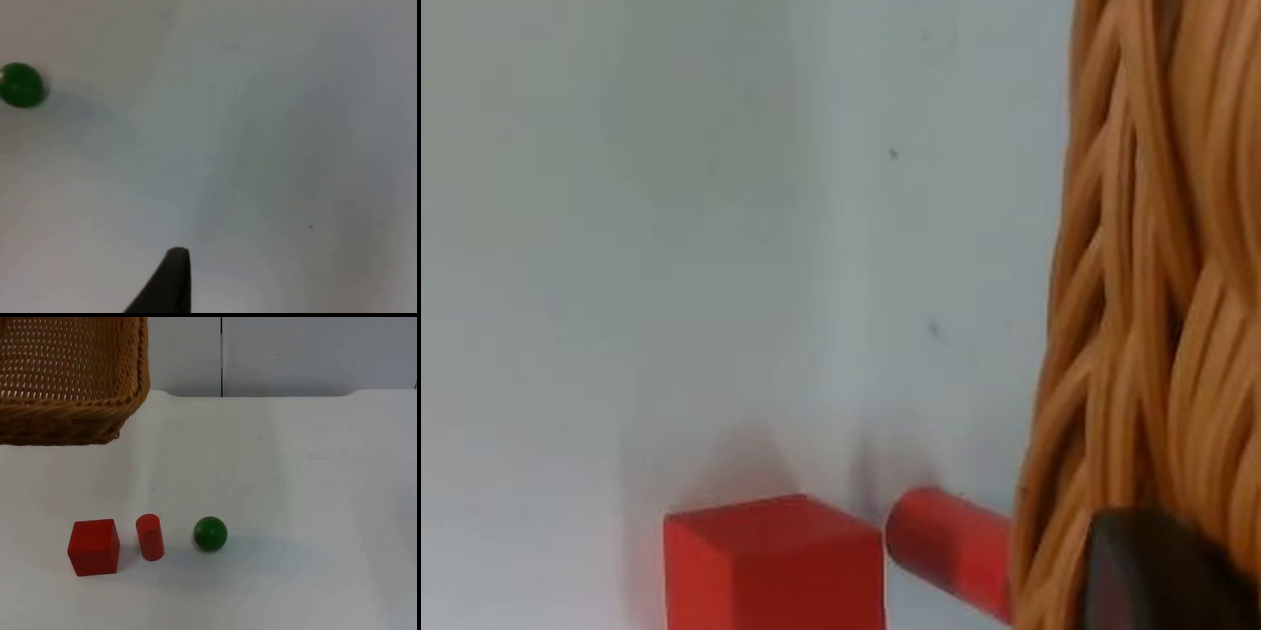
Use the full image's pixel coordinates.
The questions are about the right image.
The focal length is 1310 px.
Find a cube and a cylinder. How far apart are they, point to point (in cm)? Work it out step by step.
Cube: at (780, 601), depth ≈ 36.4 cm
Cylinder: at (949, 543), depth ≈ 40.6 cm
Offset across the image ≈ 5.5 cm
Depth offset = 40.6 − 36.4 = 4.2 cm
Total distance = √(offset across the image² + depth offset²) = √(5.5² + 4.2²) = 6.9 cm
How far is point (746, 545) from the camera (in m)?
0.37
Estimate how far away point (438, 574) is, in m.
0.38
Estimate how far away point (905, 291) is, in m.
0.44
